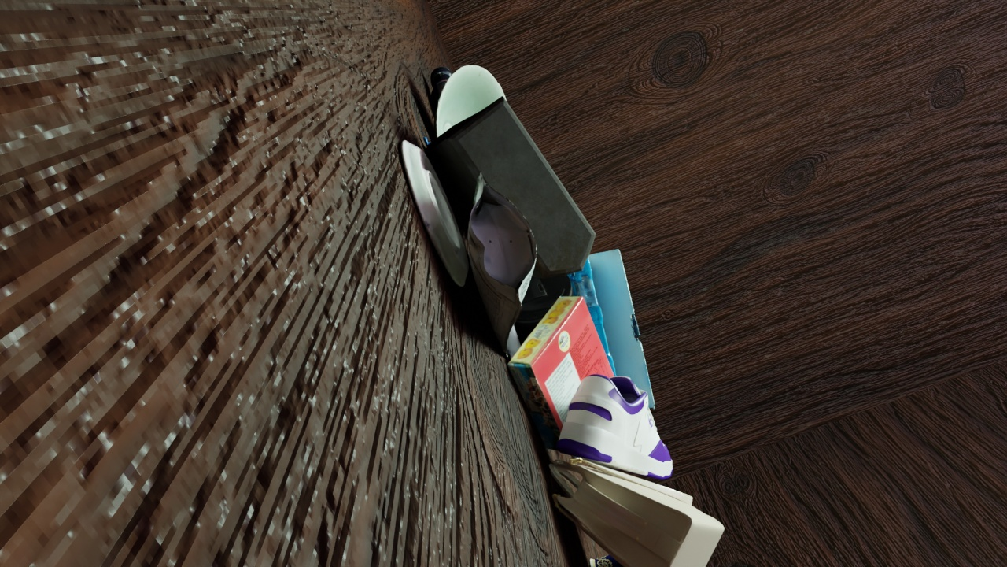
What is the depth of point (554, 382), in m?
0.902
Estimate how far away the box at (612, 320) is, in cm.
105.9
